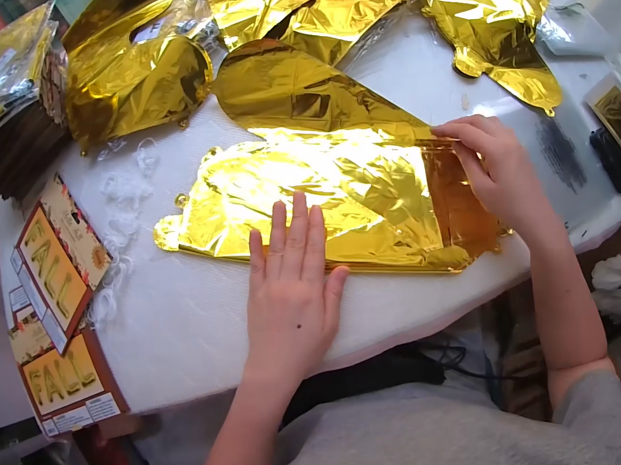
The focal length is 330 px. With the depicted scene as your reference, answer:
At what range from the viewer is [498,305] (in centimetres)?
87.1

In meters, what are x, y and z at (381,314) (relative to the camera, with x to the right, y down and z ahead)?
(0.072, 0.086, 0.329)

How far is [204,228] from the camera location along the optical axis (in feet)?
1.123

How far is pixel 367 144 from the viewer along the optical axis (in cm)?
36.4

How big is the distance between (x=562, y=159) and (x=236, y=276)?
17.87 inches

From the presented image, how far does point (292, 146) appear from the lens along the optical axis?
1.195 feet

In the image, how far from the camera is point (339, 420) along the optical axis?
0.300 metres

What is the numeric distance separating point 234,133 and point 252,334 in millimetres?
227

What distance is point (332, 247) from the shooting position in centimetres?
33.0

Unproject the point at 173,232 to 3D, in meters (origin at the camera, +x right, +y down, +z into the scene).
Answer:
(-0.156, -0.001, 0.349)

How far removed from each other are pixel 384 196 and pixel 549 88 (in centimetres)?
33.0

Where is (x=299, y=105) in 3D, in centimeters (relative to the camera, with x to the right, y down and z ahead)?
(-1.7, -14.8, 36.4)

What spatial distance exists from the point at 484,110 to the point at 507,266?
21.1 centimetres

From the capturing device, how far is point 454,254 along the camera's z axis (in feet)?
1.103

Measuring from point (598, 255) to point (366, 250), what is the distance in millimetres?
608

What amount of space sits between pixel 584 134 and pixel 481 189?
0.298 m

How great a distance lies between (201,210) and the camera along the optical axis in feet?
1.139

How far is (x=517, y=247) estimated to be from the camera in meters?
0.334
